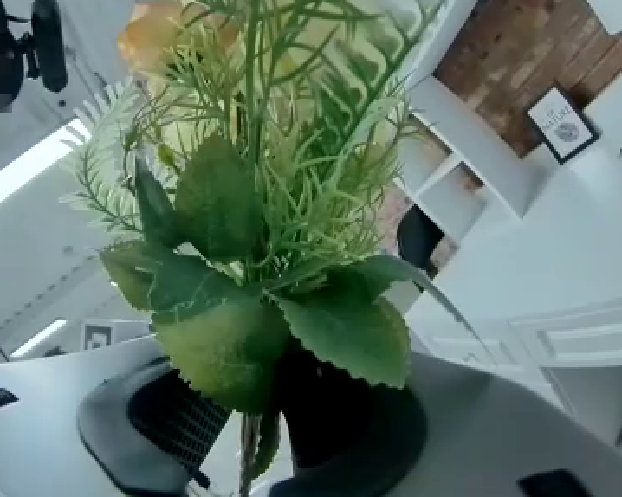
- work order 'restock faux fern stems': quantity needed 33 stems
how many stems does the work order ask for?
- 33 stems
- Estimate depth: the point at (265,137). Answer in metres.
- 0.074 metres
- What's the 3D distance the point at (314,182) to the point at (468,156)? Answer in metres.
- 0.795 metres
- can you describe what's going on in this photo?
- a bunch of green leaves and fern-like sprigs fills the middle of the view, with a pale orange bloom near the top. dark gripper parts are at the bottom, and the room behind looks tilted, with white furniture, a brick-patterned area and bright strip lights.
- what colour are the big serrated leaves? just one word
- green
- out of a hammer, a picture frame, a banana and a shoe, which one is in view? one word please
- frame
